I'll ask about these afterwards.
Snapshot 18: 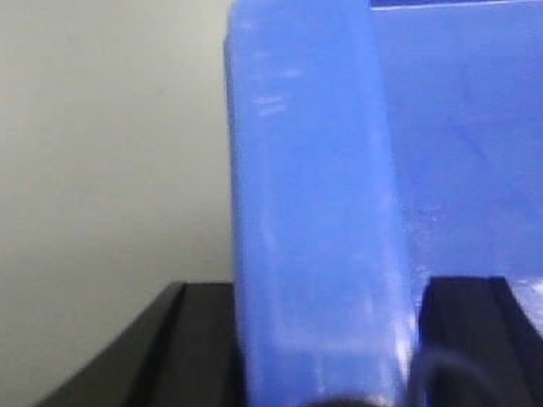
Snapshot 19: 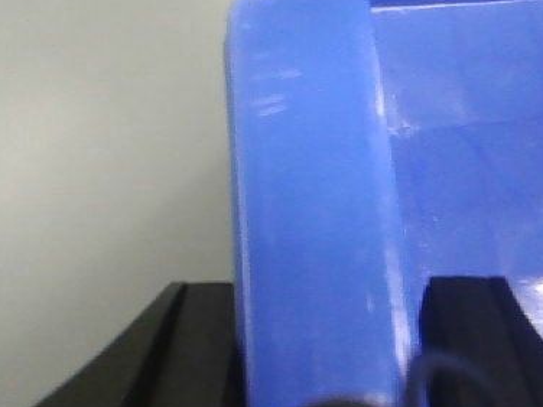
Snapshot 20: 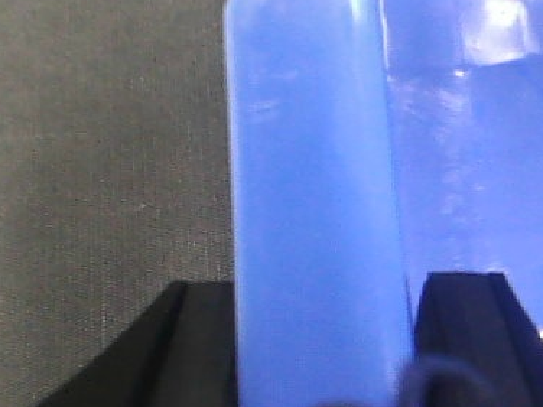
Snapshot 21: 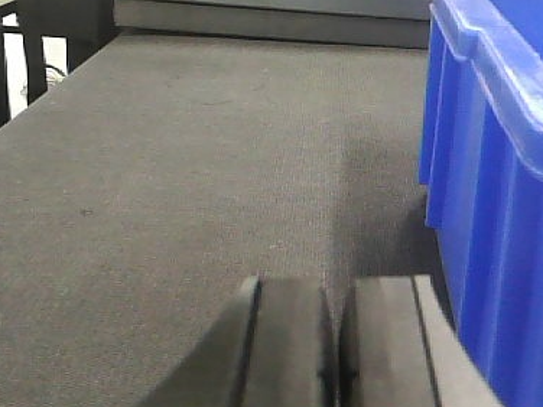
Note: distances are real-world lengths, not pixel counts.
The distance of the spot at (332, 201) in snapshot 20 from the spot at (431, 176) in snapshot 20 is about 17.0 cm.
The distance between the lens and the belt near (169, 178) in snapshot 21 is 56.4 cm.
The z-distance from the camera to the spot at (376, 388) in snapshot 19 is 8.4 cm.
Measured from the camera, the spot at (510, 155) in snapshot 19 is 27.9 cm away.
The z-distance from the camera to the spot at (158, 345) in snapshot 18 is 9.3 cm.
